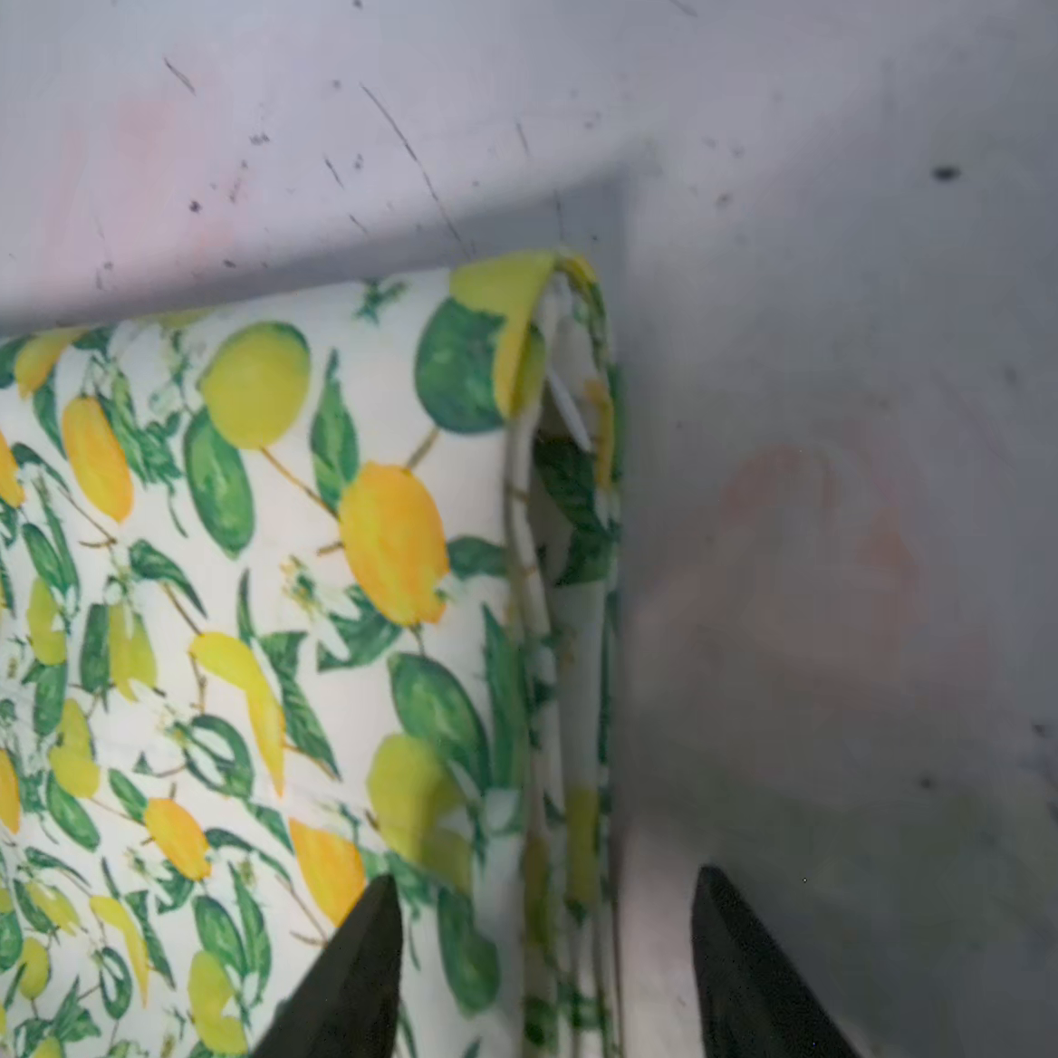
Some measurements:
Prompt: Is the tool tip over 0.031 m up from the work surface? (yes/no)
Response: no

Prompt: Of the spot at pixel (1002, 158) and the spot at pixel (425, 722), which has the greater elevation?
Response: spot at pixel (425, 722)

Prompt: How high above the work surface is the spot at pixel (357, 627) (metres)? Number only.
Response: 0.026

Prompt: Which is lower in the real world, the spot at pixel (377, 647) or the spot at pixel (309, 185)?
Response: spot at pixel (309, 185)

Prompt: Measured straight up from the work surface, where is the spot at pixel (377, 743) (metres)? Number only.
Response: 0.024

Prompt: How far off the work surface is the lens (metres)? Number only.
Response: 0.095

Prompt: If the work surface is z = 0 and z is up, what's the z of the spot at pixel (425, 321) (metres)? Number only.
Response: 0.031

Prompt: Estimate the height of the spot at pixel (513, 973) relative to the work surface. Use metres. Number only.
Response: 0.021

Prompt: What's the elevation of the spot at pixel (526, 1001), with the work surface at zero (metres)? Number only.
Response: 0.016

